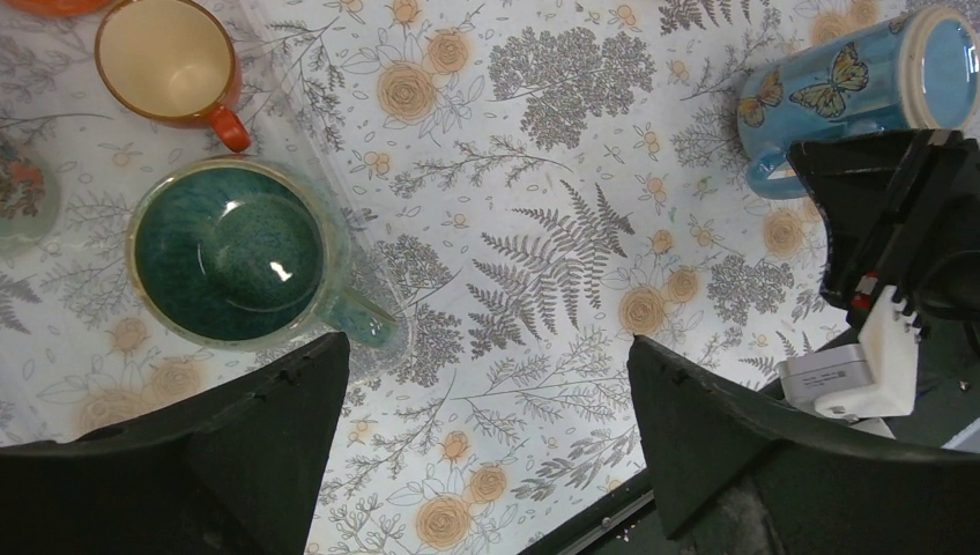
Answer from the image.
Question: Is the right half of the image free of the small orange-rimmed cup at (164, 52)?
[A] yes
[B] no
Answer: A

Question: Would the small orange-rimmed cup at (164, 52) survive a crop that discards everything to the right of the gripper?
[A] no
[B] yes
Answer: B

Question: Horizontally in the camera view, the space between the blue butterfly mug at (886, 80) and the patterned cup at (236, 239) lies on which side of the blue butterfly mug, left or right?
[A] right
[B] left
Answer: B

Question: Suppose the patterned cup at (236, 239) gets towed away from the blue butterfly mug. Which side of the patterned cup at (236, 239) is at the back, right or left?
[A] right
[B] left
Answer: A

